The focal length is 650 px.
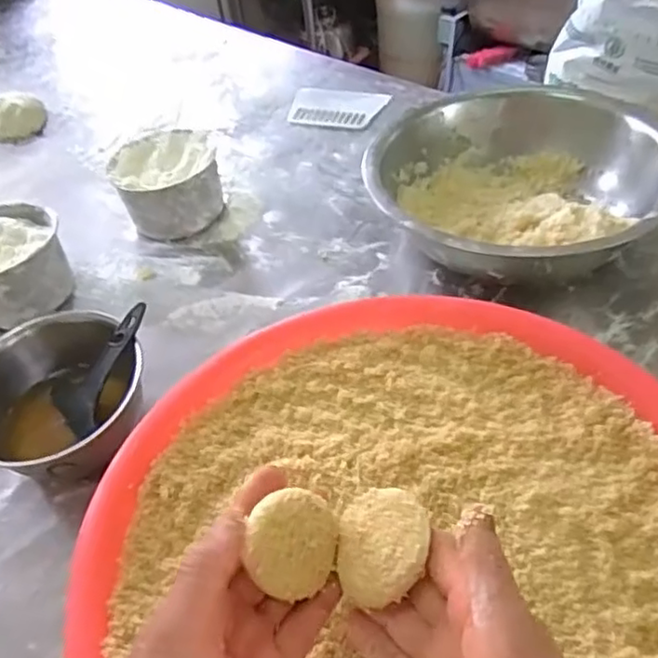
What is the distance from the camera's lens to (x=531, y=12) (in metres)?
1.990

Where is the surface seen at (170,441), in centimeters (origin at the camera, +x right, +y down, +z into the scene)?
(-12.5, 8.9, 51.6)

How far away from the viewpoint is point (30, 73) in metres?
1.309

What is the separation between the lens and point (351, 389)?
0.535 metres

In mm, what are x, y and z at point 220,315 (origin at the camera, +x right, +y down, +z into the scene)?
(-131, -17, 784)

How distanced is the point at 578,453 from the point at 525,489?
5.7 cm

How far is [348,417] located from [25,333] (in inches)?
14.22

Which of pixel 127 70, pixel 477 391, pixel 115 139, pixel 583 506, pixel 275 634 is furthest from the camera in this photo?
pixel 127 70

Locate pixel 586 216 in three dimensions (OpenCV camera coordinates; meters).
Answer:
(0.296, -0.129, 0.750)

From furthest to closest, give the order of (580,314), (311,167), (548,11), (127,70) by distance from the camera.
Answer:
(548,11), (127,70), (311,167), (580,314)

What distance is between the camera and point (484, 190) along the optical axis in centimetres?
87.9

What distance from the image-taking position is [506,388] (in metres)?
0.535

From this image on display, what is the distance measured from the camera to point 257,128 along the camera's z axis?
1.078 meters

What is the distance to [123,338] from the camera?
658 millimetres

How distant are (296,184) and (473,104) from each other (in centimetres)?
26.9

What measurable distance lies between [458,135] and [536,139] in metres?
0.104

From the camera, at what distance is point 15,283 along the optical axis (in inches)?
30.07

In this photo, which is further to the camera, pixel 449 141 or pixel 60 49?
pixel 60 49

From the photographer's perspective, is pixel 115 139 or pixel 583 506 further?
pixel 115 139

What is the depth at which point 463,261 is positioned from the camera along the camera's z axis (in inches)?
29.09

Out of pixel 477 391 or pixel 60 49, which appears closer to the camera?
pixel 477 391

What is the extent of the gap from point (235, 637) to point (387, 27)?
2.450 meters

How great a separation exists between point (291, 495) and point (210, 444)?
0.537ft
